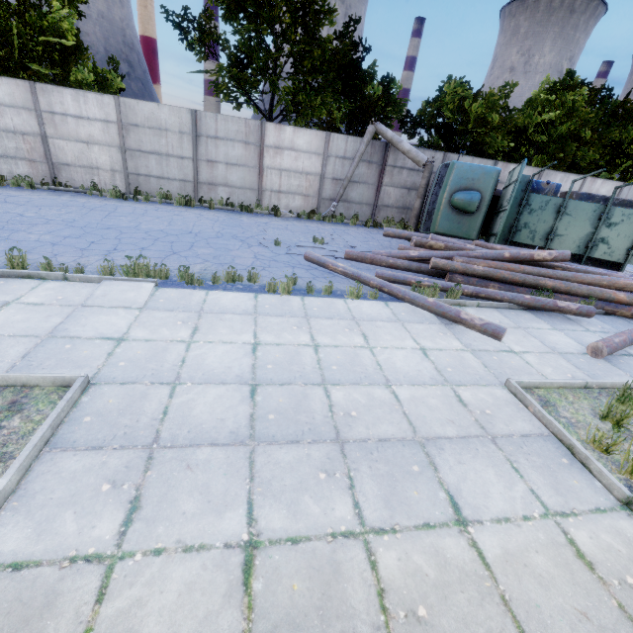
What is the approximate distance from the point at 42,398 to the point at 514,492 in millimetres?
5369

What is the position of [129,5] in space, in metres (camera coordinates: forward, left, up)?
(71.75, 42.49, 70.52)

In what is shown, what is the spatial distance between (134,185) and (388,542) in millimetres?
16391

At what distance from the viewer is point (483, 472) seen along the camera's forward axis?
11.7 feet

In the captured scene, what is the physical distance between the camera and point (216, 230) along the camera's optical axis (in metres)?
11.0

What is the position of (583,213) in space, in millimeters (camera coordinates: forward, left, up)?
(12883, -10850, 4207)

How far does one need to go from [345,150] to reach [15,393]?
14.9 metres

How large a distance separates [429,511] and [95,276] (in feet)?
22.6

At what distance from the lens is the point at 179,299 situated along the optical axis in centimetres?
621

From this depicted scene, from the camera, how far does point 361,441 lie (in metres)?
3.72

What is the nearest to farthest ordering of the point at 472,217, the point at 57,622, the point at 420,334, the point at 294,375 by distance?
the point at 57,622 → the point at 294,375 → the point at 420,334 → the point at 472,217

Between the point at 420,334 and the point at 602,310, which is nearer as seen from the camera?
the point at 420,334

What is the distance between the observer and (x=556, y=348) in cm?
659

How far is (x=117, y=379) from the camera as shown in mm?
4059

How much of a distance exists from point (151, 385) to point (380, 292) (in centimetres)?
565

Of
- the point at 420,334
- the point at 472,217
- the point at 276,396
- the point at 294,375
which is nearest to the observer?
the point at 276,396

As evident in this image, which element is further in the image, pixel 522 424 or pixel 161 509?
pixel 522 424

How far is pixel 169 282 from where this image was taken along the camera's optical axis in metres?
6.82

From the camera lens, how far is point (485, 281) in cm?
912

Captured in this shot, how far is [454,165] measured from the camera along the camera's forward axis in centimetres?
1229

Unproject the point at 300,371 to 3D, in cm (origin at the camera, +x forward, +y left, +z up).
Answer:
(473, 24, -82)

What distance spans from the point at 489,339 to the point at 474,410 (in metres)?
2.58

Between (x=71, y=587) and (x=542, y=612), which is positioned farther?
(x=542, y=612)
